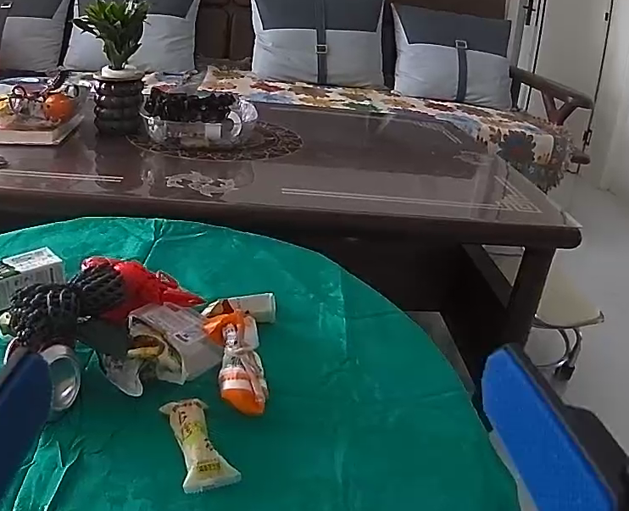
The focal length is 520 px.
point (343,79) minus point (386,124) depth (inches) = 29.9
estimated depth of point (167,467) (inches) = 14.5
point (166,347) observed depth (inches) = 16.9
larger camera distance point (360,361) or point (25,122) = point (25,122)
